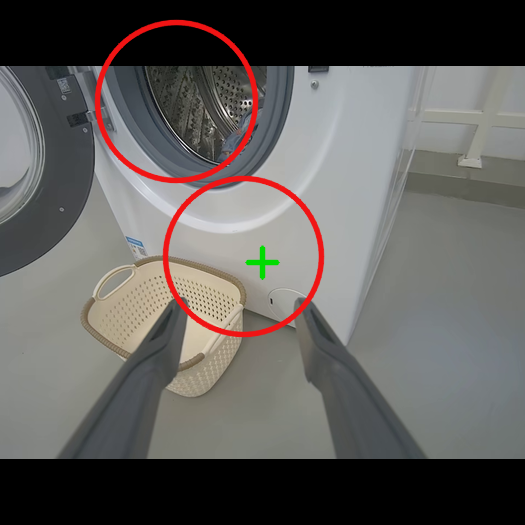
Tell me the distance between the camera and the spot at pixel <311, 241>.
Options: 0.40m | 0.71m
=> 0.40m
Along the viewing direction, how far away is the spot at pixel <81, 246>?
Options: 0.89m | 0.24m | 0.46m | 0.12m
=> 0.89m
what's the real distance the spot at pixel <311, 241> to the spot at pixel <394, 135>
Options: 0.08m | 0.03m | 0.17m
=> 0.17m
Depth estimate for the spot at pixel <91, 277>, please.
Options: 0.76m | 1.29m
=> 0.76m
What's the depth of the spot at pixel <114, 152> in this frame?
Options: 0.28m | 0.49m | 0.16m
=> 0.49m
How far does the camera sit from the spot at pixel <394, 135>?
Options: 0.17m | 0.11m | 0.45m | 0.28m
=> 0.28m
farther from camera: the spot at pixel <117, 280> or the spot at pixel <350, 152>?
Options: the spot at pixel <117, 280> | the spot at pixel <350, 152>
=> the spot at pixel <117, 280>
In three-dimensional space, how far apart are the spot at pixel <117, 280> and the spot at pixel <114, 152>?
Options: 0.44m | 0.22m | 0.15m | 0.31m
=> 0.44m
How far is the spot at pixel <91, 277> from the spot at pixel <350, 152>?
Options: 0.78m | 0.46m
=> 0.78m
